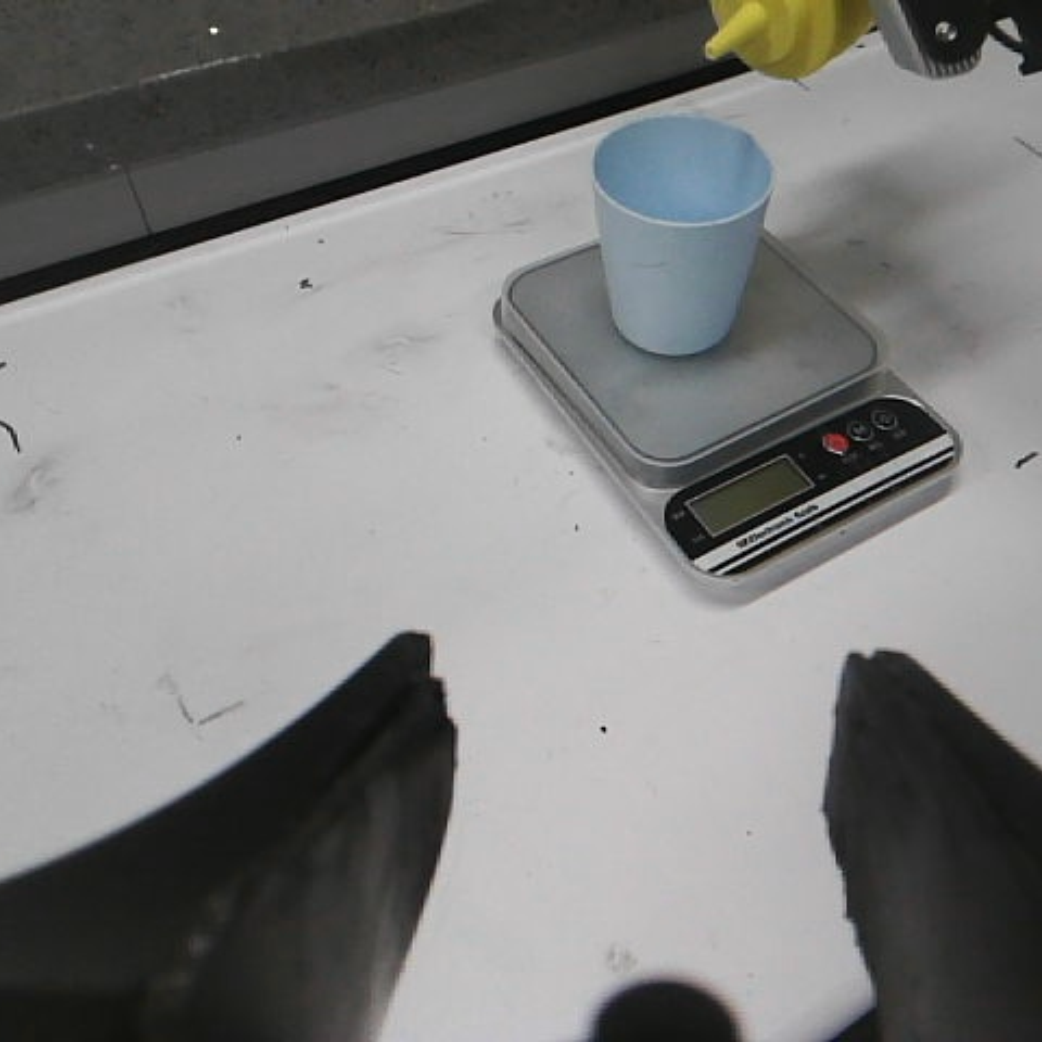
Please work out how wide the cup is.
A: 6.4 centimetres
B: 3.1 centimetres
A

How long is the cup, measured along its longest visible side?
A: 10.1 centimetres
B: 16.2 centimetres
A

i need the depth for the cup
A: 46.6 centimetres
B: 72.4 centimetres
A

